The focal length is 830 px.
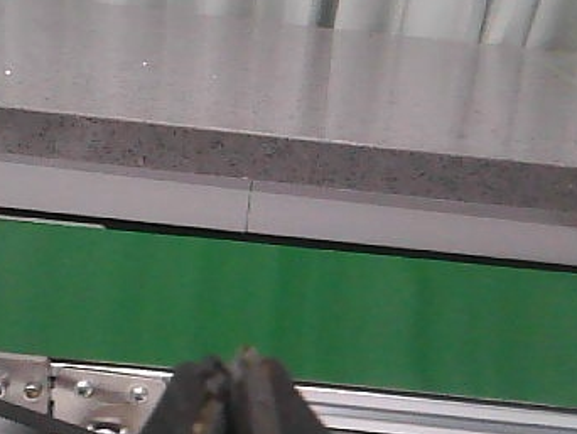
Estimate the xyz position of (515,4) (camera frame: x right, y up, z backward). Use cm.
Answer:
(33.6, 31.7, -127.4)

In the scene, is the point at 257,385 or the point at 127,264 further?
the point at 127,264

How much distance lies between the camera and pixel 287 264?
0.49 m

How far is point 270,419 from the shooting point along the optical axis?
0.10 metres

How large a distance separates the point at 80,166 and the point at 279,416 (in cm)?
58.0

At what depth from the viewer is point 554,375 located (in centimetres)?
40.1

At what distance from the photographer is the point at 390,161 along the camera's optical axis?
25.72 inches

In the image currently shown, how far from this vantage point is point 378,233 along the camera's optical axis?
2.259ft

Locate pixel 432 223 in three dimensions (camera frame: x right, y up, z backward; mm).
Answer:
(117, -6, -686)

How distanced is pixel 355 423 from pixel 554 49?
3.508 feet

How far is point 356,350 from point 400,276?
0.10 m

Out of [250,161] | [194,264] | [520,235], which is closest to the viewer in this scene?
[194,264]

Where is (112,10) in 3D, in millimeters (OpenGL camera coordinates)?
(-260, 304, -1209)

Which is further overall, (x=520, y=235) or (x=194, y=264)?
(x=520, y=235)

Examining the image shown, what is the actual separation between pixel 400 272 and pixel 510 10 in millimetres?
898

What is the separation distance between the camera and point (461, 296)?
0.47 m

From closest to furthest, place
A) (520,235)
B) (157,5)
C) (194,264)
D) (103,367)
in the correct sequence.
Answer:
(103,367) < (194,264) < (520,235) < (157,5)

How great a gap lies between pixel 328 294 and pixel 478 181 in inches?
9.91

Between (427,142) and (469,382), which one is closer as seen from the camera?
(469,382)

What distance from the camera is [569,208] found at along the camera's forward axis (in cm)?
67.2

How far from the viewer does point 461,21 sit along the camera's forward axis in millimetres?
1277

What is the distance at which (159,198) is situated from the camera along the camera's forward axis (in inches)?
26.30

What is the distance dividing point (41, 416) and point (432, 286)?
0.23m
